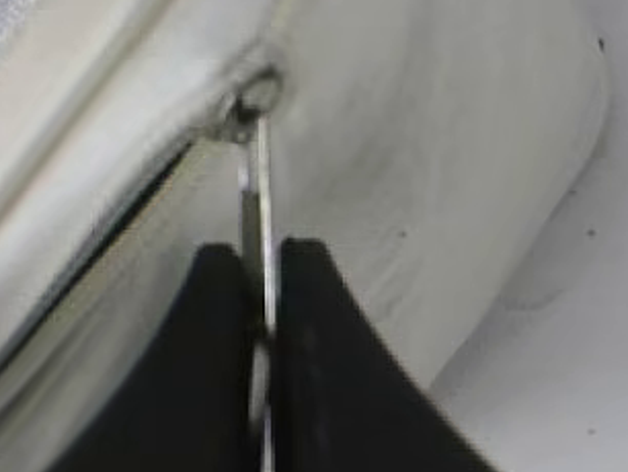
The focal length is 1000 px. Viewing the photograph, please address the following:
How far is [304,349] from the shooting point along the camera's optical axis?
0.095 m

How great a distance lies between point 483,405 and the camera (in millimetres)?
209

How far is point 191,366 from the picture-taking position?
9.2 centimetres

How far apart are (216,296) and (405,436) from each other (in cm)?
2.9

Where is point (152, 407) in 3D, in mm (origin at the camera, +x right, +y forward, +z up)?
(-13, 85, -14)

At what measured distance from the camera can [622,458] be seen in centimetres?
19.4

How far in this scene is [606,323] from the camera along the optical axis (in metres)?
0.201

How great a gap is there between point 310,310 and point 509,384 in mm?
115

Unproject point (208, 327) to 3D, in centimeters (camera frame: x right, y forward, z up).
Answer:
(-1.0, 9.8, -0.9)

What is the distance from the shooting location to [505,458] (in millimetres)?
205

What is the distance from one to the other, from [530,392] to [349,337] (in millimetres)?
117

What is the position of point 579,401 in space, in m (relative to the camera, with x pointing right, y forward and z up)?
(0.050, 0.200, -0.031)

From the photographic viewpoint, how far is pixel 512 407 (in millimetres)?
206

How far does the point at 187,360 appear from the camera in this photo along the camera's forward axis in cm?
9.3

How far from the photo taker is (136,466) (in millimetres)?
77

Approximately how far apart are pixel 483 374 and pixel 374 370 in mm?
123

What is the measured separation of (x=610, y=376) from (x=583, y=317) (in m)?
0.012
